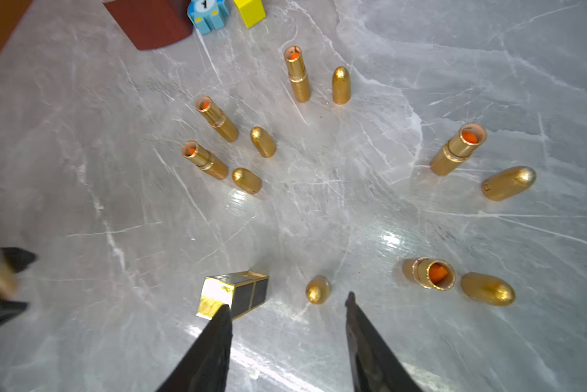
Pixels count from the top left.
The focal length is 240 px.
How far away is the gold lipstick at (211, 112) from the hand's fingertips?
7.4 in
